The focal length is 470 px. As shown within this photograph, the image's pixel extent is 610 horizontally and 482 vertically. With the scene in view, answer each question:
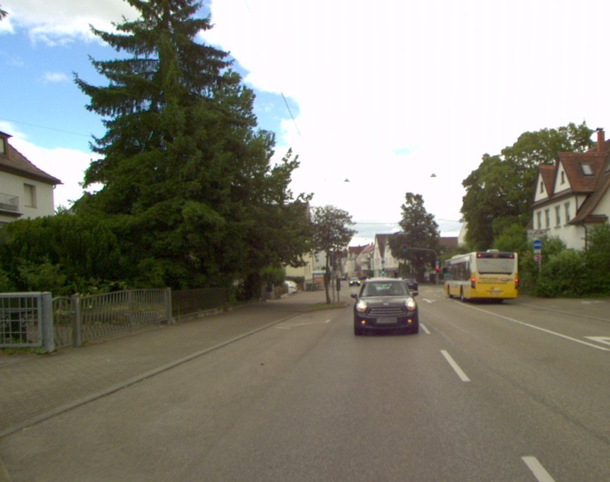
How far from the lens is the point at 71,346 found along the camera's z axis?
11.7 metres

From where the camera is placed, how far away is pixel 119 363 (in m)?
10.4

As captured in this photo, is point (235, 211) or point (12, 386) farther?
point (235, 211)

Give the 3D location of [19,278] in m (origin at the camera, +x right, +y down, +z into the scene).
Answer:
(-10.11, 1.47, 19.08)

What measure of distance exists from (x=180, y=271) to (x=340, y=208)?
10006 millimetres

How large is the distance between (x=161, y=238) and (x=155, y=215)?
97 cm

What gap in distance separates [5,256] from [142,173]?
5.69 m

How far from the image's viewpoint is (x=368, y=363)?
8939 mm

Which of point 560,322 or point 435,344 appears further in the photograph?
point 560,322

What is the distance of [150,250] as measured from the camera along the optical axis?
21565mm

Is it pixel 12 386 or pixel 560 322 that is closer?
pixel 12 386

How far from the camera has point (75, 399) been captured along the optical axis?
7450mm

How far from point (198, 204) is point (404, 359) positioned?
44.8 ft

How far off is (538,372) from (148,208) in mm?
18134

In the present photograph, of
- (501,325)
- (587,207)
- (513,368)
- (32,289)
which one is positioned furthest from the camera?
(587,207)

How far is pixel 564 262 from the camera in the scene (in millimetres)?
25666

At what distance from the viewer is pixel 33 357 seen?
10.7 metres

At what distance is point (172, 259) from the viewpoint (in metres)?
21.7

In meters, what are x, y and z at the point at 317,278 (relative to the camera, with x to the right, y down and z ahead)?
(2.13, 5.00, 62.32)

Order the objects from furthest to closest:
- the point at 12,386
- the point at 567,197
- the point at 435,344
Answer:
the point at 567,197 > the point at 435,344 > the point at 12,386

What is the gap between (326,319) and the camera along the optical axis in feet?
63.4

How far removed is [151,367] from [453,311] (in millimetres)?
14509

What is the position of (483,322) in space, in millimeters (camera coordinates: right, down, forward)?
(6186, 2787, 15258)
